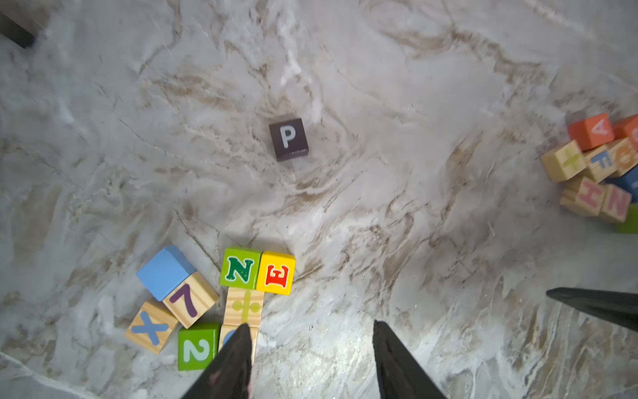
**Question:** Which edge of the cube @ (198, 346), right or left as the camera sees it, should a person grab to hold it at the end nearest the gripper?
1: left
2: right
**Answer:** 2

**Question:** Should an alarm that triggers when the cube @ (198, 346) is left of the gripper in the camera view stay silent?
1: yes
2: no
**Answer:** 2

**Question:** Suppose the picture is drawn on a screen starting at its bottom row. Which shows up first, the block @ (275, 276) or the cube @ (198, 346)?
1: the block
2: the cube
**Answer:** 2

